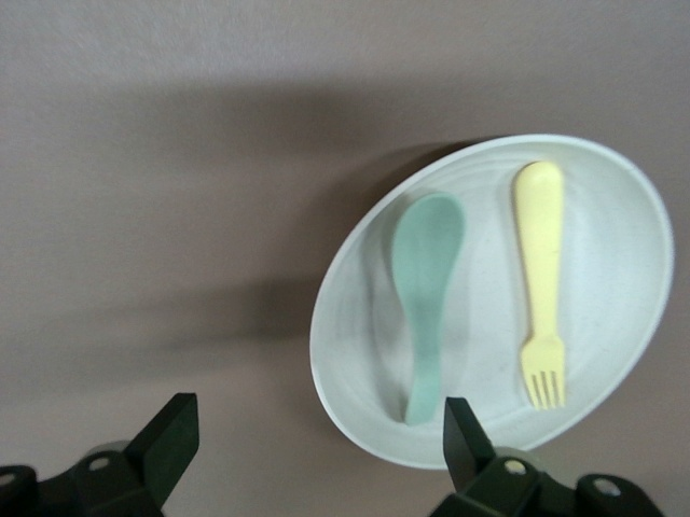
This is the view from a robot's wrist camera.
### Relative to the plate at <604, 269>, is steering to the right a move toward or away from it?
Toward

### Tap the spoon at <426, 292> on its side nearest the fork at <540, 276>. Does it scoot left or right as the camera sees it?
Left

### In image coordinates where x increases rightward, what sign, positive or negative, does the horizontal displacement from the fork at <540, 276> to the spoon at <426, 292> have?
Negative

### After spinning the image a full circle, would the plate at <604, 269> lie right or left of centre?
Right

